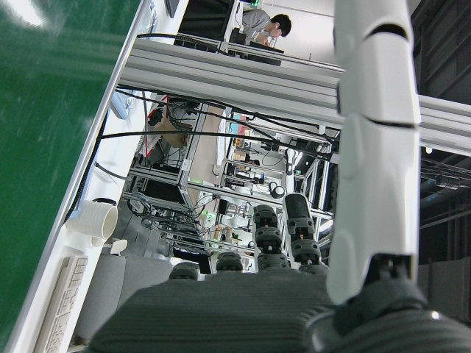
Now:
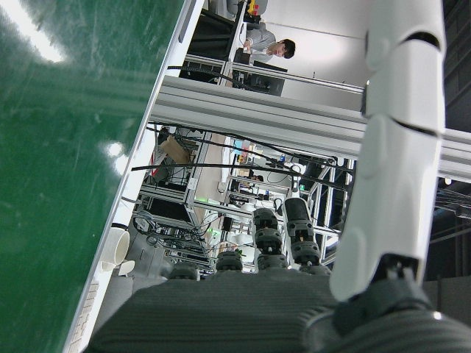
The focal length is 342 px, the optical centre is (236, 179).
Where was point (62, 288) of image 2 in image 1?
[21, 234]
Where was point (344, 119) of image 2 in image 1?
[326, 86]
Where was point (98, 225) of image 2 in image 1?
[62, 176]
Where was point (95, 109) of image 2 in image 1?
[49, 48]
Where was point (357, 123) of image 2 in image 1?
hidden
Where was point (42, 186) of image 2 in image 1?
out of view
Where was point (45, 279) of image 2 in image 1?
out of view
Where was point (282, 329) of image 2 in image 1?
on the gripper
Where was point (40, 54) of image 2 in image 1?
out of view
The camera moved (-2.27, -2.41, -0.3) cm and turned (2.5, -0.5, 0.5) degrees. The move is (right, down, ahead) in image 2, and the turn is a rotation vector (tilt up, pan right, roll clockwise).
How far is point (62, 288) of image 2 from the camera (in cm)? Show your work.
In image 1: (21, 234)
Lens distortion: small
Corrected for the turn = (21, 234) rotated by (-2.5, 0.5, -0.5) degrees = (24, 251)
Disparity in x = 24 - 62 = -38 px
Pixels from centre = 24 - 236 = -212 px
Depth = (focal length × move right - pixels from centre × move ahead) / disparity = (342 × (-2.27) - (-212) × (-0.3)) / (-38) = (-776.34 - 63.6) / (-38) = -839.94 / (-38) = 22.1 cm
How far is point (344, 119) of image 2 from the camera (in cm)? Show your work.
In image 1: (326, 86)
Lens distortion: small
Corrected for the turn = (326, 86) rotated by (-2.5, 0.5, -0.5) degrees = (327, 101)
Disparity in y = 101 - 119 = -18 px
Pixels from centre = 101 - 179 = -78 px
Depth = (focal length × move down - pixels from centre × move ahead) / disparity = (342 × (-2.41) - (-78) × (-0.3)) / (-18) = (-824.22 - 23.4) / (-18) = -847.62 / (-18) = 47.1 cm
